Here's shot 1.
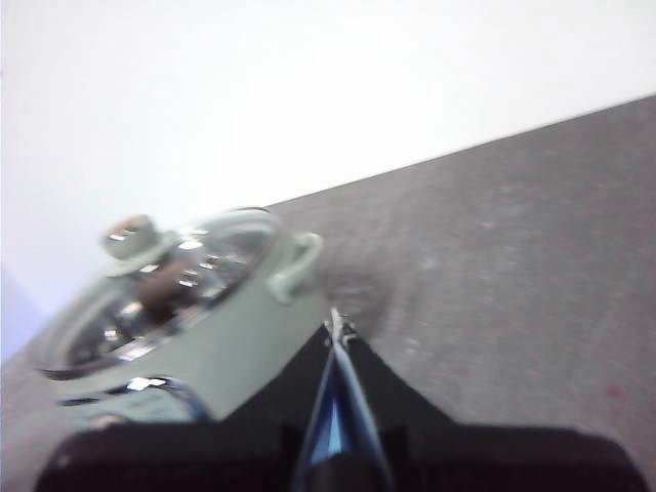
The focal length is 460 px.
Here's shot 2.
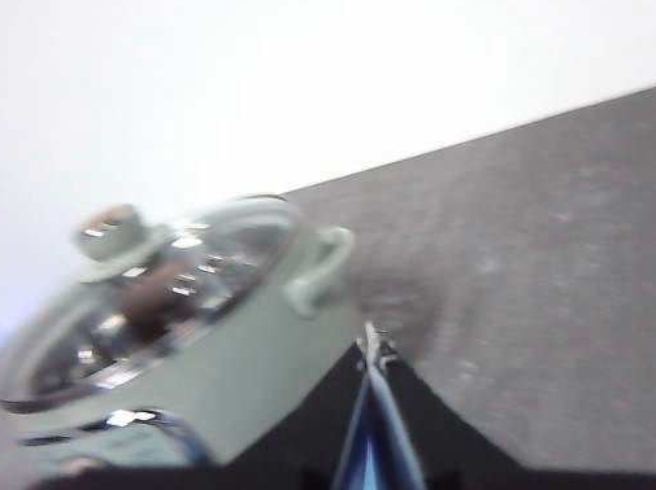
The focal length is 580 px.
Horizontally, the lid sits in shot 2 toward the left.
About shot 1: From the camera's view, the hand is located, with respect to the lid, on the right.
